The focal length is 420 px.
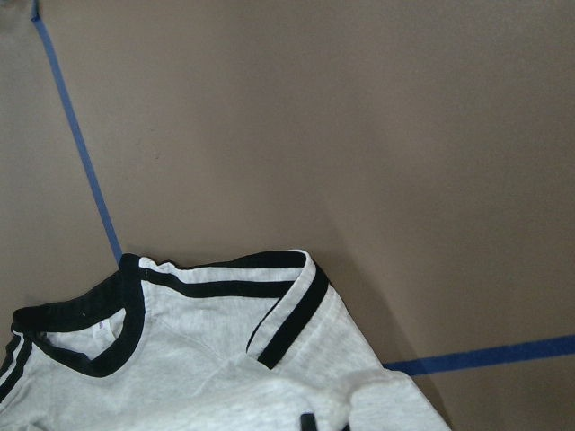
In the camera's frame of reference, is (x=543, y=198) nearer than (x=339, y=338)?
Yes

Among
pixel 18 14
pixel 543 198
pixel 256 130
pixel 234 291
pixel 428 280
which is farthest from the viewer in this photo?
pixel 18 14

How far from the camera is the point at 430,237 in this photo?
232 mm

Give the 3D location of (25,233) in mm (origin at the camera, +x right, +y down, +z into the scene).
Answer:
(-252, 18, 397)

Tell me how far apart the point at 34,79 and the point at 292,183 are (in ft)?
0.87

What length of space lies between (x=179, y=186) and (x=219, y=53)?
9.7 cm

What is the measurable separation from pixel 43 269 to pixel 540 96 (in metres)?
0.42

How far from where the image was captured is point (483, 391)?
9.06 inches

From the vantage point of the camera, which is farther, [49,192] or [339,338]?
[49,192]

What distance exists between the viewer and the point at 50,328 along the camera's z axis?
392mm

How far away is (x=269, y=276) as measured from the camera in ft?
0.90

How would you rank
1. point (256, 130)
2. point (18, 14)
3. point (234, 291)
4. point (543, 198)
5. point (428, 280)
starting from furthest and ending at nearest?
1. point (18, 14)
2. point (234, 291)
3. point (256, 130)
4. point (428, 280)
5. point (543, 198)

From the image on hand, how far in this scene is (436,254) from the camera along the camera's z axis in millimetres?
231

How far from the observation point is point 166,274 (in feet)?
1.03

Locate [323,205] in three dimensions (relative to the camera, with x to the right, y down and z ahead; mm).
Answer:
(22, -6, 257)

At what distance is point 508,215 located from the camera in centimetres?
21.4

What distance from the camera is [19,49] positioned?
1.209 ft

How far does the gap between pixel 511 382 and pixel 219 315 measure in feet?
0.62

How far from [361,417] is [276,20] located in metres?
0.23

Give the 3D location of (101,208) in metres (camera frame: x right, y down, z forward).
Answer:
(-0.155, -0.005, 0.346)

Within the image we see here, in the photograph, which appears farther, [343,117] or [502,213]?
[343,117]

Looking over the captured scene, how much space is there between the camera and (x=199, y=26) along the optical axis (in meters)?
0.28

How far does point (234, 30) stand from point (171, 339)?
0.760ft
